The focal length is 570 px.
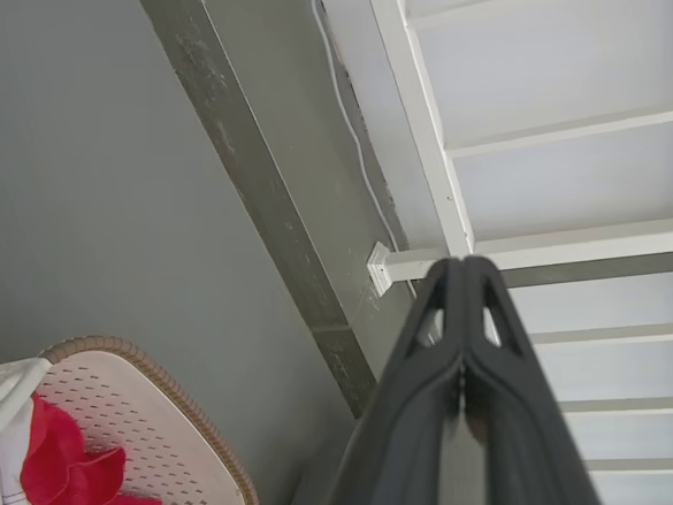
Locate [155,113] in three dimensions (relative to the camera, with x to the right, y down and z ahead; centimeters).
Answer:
(-20.4, -16.1, 69.3)

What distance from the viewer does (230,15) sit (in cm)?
71.1

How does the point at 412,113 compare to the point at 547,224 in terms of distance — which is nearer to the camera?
the point at 412,113

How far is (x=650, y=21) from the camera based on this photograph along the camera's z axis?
83.7 centimetres

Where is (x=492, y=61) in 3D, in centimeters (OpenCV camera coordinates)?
(27.5, -33.9, 96.3)

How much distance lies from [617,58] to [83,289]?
2.808 ft

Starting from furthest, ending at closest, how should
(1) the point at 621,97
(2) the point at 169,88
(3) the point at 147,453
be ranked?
(1) the point at 621,97 → (2) the point at 169,88 → (3) the point at 147,453

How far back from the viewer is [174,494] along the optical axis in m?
0.561

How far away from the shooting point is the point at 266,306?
33.01 inches

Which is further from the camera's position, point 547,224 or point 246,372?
point 547,224

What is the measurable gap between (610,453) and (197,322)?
1.002m

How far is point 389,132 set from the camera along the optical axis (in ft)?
3.534

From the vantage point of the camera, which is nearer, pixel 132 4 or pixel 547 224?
pixel 132 4

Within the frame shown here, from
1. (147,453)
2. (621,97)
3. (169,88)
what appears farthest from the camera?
(621,97)

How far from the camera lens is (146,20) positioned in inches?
27.25

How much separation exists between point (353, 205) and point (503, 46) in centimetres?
38.1

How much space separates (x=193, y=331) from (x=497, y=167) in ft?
2.137

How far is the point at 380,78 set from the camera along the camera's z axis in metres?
1.023

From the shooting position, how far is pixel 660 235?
0.787 metres

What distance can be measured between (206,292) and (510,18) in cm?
65.1

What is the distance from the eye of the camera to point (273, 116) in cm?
77.1

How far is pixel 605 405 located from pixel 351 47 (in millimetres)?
832

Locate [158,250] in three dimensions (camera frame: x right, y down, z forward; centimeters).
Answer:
(-19.5, -0.3, 67.5)
